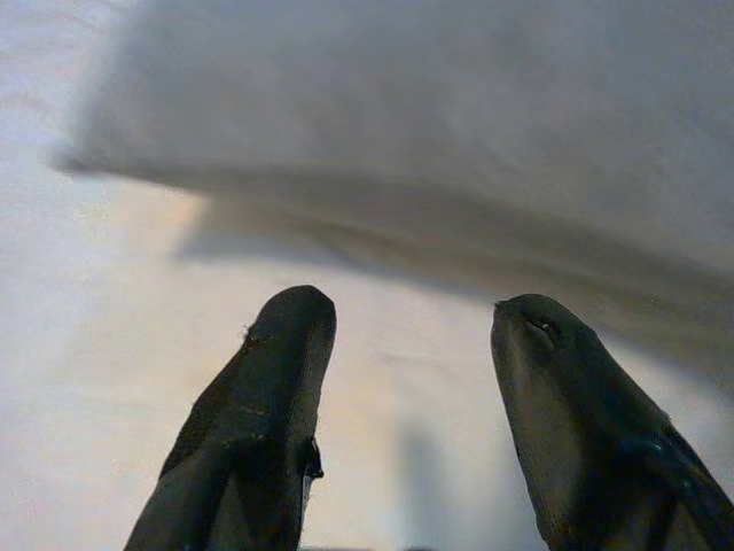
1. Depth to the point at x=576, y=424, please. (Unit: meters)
About 0.066 m from the camera.
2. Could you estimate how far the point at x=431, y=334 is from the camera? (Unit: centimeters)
25.6 cm.
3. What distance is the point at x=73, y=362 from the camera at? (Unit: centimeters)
Its depth is about 31.4 cm.
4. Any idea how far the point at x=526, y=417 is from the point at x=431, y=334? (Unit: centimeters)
Estimated: 17.2 cm.
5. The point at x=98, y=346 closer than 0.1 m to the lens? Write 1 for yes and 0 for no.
0
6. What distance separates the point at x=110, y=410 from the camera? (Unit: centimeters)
It's roughly 28.7 cm from the lens.
